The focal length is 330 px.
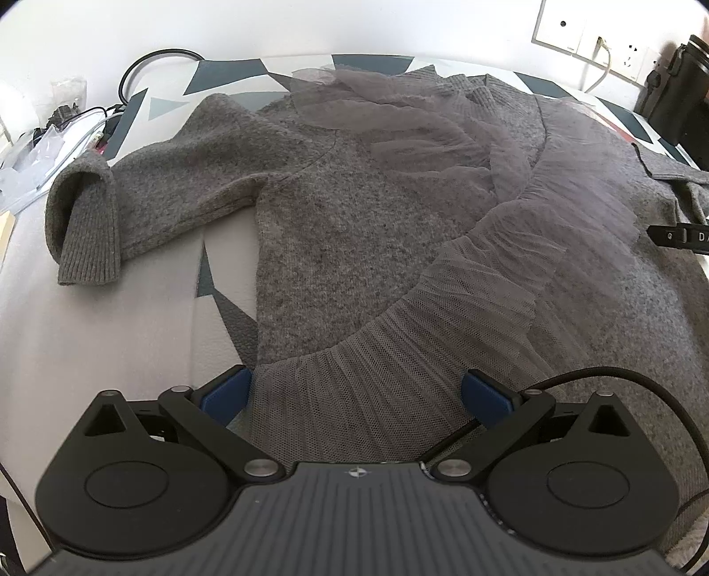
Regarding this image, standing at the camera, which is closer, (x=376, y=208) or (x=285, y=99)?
(x=376, y=208)

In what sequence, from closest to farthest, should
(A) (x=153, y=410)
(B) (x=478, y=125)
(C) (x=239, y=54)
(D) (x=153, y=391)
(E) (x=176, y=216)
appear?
1. (A) (x=153, y=410)
2. (D) (x=153, y=391)
3. (E) (x=176, y=216)
4. (B) (x=478, y=125)
5. (C) (x=239, y=54)

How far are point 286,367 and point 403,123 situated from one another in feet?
0.658

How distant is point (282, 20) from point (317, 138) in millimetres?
257

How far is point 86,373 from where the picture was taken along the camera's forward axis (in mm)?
147

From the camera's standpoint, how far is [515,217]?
0.603 ft

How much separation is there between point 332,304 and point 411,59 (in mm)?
381

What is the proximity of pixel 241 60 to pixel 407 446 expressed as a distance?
470mm

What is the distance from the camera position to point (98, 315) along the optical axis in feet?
0.547

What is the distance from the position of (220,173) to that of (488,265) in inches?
7.44

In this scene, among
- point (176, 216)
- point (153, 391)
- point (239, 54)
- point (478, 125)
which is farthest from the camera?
point (239, 54)

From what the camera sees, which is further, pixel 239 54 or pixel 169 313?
pixel 239 54

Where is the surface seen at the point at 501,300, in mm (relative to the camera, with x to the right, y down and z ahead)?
(75, 4, 160)

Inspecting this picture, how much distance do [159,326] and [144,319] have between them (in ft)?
0.047

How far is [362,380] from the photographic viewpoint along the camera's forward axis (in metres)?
0.148

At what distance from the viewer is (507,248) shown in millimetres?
178

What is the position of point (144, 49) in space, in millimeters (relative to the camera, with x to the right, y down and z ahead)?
(-293, -337, 288)

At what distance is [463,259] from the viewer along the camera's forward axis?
0.171 metres

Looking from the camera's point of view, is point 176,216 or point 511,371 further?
point 176,216

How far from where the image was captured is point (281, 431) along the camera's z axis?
0.441ft

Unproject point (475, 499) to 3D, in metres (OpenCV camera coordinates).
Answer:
(0.022, 0.037, 0.049)

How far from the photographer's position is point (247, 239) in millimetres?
191

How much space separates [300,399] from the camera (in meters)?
0.141
